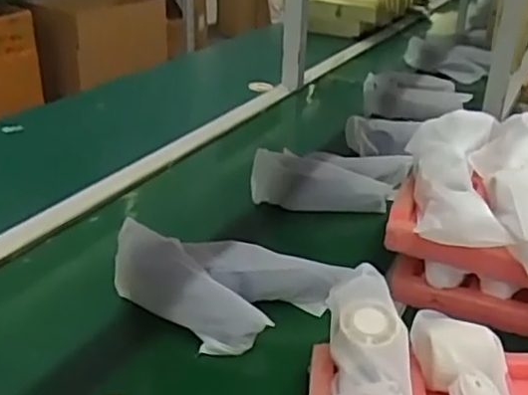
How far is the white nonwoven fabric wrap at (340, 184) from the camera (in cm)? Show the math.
Edge pixels: (251, 176), (401, 183)
Physical span ≈ 22.1 cm
Apparent span = √((401 − 251)² + (183 − 176)²) = 150 px
Focal length ≈ 660 px
Distance from the camera = focal length × physical span ÷ apparent span = 660 × 22.1 ÷ 150 = 97.2 cm
